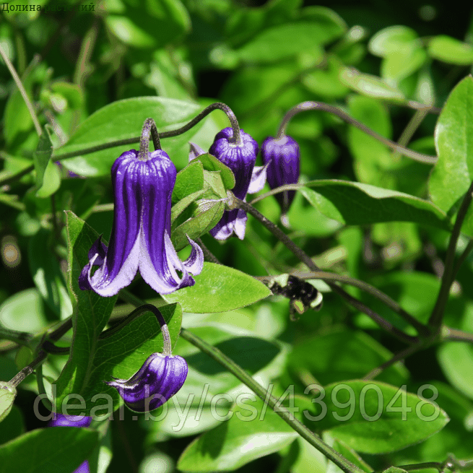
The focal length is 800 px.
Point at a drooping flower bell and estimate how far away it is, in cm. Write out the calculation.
Pixel: (141, 229)
Endpoints: (126, 285), (149, 119)
Span in pixels = √((149 - 126)² + (285 - 119)²) = 168 px
Physical span ≈ 4.0 cm
Distance from the camera = focal length · physical span / span in pixels = 800 · 4.0 / 168 = 19.0 cm
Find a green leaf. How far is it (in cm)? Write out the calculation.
Pixel: (83, 313)
Endpoints: (84, 222), (87, 406)
Span in pixels = √((87 - 84)² + (406 - 222)²) = 184 px
Physical span ≈ 4.5 cm
Distance from the camera = focal length · physical span / span in pixels = 800 · 4.5 / 184 = 19.6 cm
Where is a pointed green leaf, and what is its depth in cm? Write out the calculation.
Pixel: (126, 128)
Endpoints: (55, 156), (198, 105)
Span in pixels = √((198 - 55)² + (156 - 105)²) = 152 px
Physical span ≈ 4.6 cm
Distance from the camera = focal length · physical span / span in pixels = 800 · 4.6 / 152 = 24.2 cm
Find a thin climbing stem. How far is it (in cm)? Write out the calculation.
Pixel: (357, 124)
Endpoints: (292, 108), (436, 157)
Span in pixels = √((436 - 292)² + (157 - 108)²) = 152 px
Physical span ≈ 5.2 cm
Distance from the camera = focal length · physical span / span in pixels = 800 · 5.2 / 152 = 27.4 cm
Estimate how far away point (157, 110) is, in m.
0.238
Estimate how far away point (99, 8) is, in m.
0.309
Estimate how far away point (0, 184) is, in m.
0.271
